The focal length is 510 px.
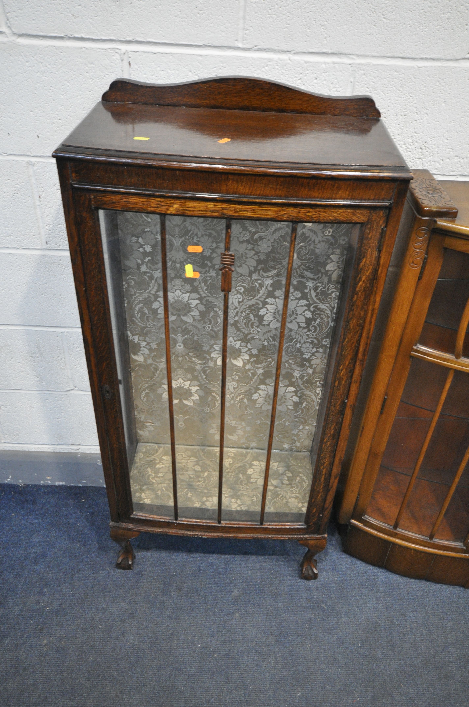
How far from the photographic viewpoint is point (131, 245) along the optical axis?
83 cm

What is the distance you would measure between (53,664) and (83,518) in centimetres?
38

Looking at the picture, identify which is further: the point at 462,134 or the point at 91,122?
the point at 462,134

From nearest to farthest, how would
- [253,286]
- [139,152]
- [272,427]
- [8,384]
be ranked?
[139,152]
[253,286]
[272,427]
[8,384]

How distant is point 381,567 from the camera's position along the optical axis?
1.32 meters

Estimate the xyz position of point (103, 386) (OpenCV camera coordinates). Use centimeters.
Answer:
(-24, 6, 95)

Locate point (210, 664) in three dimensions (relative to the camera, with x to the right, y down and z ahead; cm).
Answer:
(-5, 68, 113)

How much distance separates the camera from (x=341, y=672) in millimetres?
1125

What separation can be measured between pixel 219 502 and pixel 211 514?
0.05 metres

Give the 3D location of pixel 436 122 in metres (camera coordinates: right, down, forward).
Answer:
(0.41, -0.46, 1.03)

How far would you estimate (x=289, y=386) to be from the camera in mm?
979

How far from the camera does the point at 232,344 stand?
0.92 m

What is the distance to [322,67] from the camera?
977 mm

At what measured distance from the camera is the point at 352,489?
1231 millimetres

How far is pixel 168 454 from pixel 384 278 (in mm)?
573

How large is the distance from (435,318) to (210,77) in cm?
63

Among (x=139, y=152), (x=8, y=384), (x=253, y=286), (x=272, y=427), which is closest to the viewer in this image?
(x=139, y=152)

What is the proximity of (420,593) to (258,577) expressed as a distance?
40 cm

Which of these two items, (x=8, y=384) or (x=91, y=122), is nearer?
(x=91, y=122)

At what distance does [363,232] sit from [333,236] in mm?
50

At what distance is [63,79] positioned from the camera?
992mm

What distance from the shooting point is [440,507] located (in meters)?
1.20
